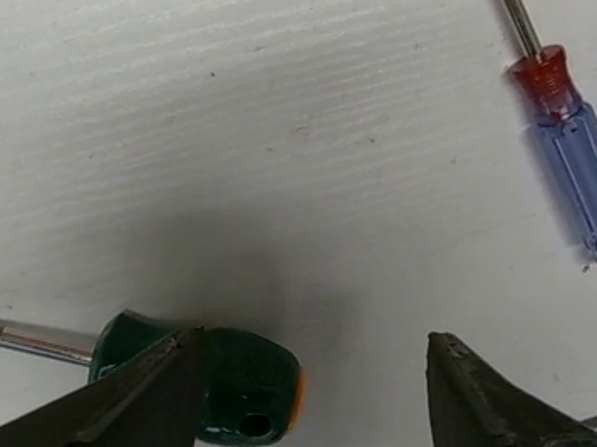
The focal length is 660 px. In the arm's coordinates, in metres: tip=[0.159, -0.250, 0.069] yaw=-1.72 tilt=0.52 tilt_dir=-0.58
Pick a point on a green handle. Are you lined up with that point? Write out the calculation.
Green handle: pixel (254, 375)
Spot straight below the gripper: (276, 254)
Offset right in the image: about -0.011 m
Offset up in the image: about -0.026 m
Image right, in the arm's axes = (cos(yaw), sin(yaw)) = (cos(-1.72), sin(-1.72)) = (-0.149, -0.989)
Image up, in the arm's axes = (-sin(yaw), cos(yaw)) = (0.989, -0.149)
Move = offset right * image right + offset up * image up = -0.011 * (-0.149, -0.989) + (-0.026) * (0.989, -0.149) = (-0.024, 0.015) m
Target = tip + move = (0.159, -0.250) + (-0.024, 0.015) = (0.135, -0.235) m
Distance to move = sqrt((-0.024)^2 + 0.015^2) = 0.028 m
Lined up (within 0.02 m)? 0.028 >= 0.02, so no
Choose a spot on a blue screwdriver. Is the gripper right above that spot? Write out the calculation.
Blue screwdriver: pixel (574, 148)
Spot straight below the gripper: (276, 254)
Offset right in the image: about 0.085 m
Offset up in the image: about 0.032 m
Image right, in the arm's axes = (cos(yaw), sin(yaw)) = (cos(-1.72), sin(-1.72)) = (-0.149, -0.989)
Image up, in the arm's axes = (-sin(yaw), cos(yaw)) = (0.989, -0.149)
Move = offset right * image right + offset up * image up = 0.085 * (-0.149, -0.989) + 0.032 * (0.989, -0.149) = (0.019, -0.089) m
Target = tip + move = (0.159, -0.250) + (0.019, -0.089) = (0.178, -0.339) m
Distance to move = sqrt(0.019^2 + (-0.089)^2) = 0.091 m
Lined up (within 0.02 m)? 0.091 >= 0.02, so no
